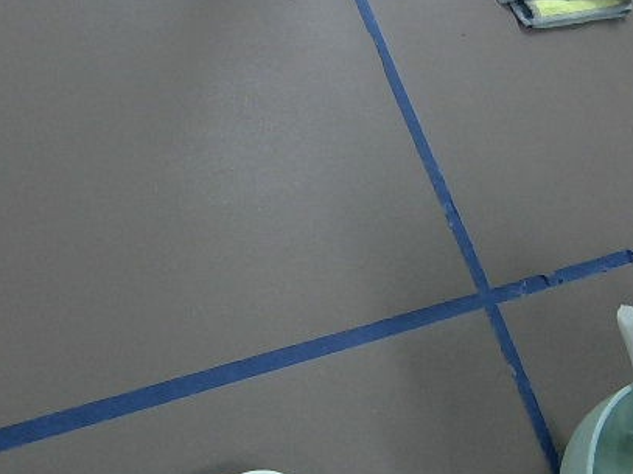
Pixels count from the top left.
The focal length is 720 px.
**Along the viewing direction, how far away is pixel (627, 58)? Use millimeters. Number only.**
564

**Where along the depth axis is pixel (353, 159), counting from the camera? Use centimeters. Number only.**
43.9

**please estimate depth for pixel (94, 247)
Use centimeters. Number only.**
36.4

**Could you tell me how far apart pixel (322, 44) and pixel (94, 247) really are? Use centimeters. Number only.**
20.0

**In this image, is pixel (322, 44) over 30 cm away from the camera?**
yep

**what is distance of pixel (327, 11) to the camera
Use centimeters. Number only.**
47.2

